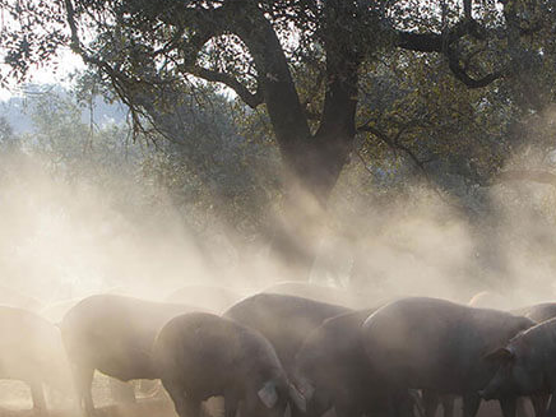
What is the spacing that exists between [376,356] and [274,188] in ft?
61.2

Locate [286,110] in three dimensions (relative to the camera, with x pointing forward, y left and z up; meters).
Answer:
(19.99, -0.17, 1.93)

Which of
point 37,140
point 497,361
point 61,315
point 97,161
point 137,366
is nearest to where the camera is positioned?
point 497,361

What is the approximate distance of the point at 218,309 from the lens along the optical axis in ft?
61.1

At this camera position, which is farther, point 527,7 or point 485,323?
point 527,7

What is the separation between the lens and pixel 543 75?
1709 centimetres

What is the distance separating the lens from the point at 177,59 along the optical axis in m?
15.8

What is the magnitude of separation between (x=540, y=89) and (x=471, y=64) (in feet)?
6.67

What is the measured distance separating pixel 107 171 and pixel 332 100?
3181 cm

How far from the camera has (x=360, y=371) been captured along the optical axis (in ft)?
42.3

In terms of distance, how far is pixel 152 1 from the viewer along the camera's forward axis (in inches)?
540

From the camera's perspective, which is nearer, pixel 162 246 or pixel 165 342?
pixel 165 342

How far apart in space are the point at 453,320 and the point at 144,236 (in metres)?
40.2

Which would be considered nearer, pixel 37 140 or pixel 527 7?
pixel 527 7

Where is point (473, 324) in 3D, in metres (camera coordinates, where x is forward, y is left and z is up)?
(12.62, -2.45, -1.46)

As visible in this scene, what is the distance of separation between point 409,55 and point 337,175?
4092 millimetres

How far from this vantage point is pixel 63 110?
181 ft

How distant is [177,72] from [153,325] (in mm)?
3987

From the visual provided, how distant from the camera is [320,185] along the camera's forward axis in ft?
67.1

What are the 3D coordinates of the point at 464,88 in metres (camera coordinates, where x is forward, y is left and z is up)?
(21.77, -4.06, 2.61)

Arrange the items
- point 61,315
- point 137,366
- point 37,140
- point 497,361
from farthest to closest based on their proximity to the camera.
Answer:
1. point 37,140
2. point 61,315
3. point 137,366
4. point 497,361

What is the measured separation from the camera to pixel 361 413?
13294 millimetres

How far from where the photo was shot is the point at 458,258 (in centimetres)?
4163
